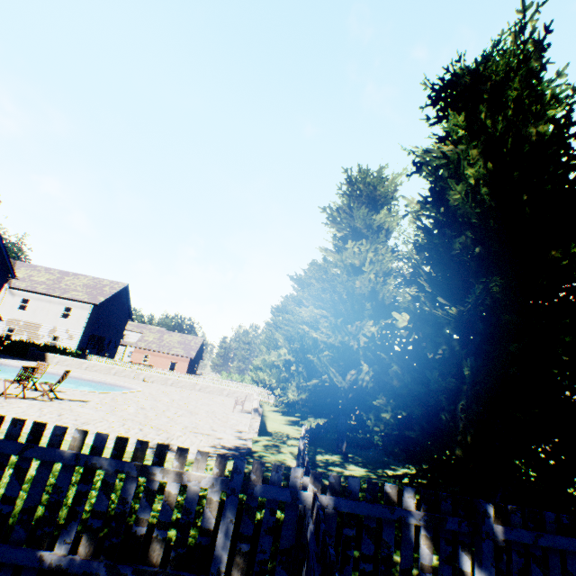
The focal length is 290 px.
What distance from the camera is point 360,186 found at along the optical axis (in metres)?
13.7

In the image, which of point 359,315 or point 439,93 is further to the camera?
point 359,315

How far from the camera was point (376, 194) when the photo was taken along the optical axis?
13.8 m

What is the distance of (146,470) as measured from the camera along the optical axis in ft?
9.36

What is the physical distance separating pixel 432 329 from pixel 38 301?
4381cm

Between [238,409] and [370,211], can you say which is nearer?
[370,211]

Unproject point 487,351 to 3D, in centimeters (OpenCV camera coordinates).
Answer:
(379, 121, 548)

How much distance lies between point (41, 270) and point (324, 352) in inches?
1790

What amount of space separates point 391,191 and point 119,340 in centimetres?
4369

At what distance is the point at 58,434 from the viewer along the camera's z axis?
2.89m

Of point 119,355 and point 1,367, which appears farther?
point 119,355

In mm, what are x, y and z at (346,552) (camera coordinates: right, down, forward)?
(589, 2639, 2877)

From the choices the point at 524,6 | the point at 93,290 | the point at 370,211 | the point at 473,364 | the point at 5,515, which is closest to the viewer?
the point at 5,515

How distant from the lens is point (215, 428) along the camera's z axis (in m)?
11.3

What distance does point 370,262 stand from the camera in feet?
40.2

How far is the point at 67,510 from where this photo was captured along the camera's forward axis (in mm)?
4016

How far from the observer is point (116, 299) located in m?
40.0

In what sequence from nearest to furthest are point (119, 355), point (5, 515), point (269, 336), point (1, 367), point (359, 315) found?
point (5, 515) → point (359, 315) → point (1, 367) → point (269, 336) → point (119, 355)

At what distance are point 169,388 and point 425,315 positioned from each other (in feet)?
77.0

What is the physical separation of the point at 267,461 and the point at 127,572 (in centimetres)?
647

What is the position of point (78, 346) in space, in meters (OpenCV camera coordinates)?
(-24.64, 6.94, 33.91)

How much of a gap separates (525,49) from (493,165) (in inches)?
150

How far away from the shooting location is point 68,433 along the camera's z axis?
24.1ft
